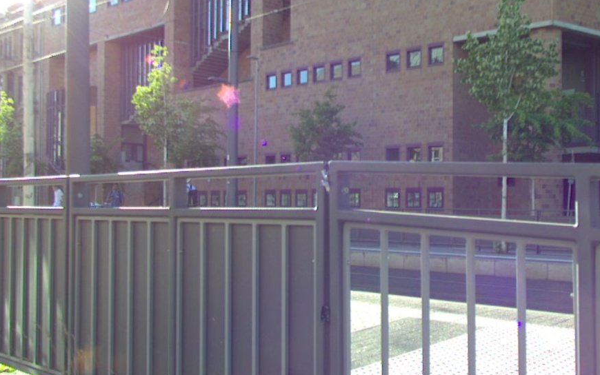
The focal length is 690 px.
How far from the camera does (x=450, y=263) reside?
1283 cm

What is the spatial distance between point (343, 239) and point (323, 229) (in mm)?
734

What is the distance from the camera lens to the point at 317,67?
35.9m

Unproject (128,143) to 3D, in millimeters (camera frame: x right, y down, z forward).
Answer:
(-13387, -3379, 54673)

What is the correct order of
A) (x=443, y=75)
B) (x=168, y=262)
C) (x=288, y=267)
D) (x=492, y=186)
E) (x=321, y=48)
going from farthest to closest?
(x=321, y=48), (x=492, y=186), (x=443, y=75), (x=168, y=262), (x=288, y=267)

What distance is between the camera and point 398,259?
44.9ft

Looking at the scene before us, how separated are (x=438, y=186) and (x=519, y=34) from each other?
1670cm

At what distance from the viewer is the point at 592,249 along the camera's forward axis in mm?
13944

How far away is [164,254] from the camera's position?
19.0 meters

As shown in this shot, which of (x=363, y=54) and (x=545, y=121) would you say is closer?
(x=545, y=121)

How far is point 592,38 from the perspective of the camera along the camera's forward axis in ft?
95.4

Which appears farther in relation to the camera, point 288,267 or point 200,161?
point 288,267

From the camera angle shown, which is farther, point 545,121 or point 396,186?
point 396,186

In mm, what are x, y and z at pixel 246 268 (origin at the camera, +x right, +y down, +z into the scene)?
(-1108, 1649, 14533)

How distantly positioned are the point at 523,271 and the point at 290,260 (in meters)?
5.68

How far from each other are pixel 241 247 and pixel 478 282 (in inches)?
268

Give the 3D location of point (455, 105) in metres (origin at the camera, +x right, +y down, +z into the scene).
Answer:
(6.95, -3.55, 30.37)

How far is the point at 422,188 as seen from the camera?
1225 inches

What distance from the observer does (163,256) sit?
18.5 m

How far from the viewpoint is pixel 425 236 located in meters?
16.6

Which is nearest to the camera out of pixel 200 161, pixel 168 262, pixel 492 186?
pixel 200 161

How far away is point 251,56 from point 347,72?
7238mm

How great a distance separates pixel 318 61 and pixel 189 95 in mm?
11058
